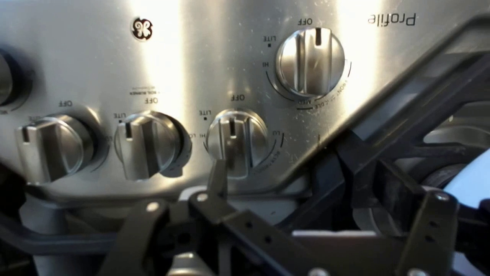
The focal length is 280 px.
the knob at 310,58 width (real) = 4 cm.
